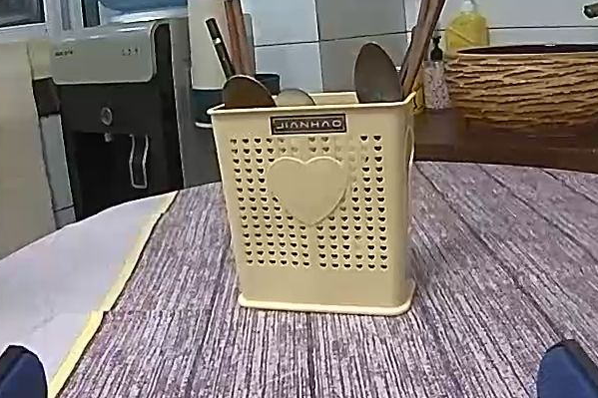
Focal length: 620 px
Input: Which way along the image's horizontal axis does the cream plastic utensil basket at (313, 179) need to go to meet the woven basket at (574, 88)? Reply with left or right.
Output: right
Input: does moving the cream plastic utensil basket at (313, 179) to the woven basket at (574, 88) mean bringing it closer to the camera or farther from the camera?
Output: farther
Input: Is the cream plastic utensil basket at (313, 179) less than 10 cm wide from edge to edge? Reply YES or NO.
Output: NO
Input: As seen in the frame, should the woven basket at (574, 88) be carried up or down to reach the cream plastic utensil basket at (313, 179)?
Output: down
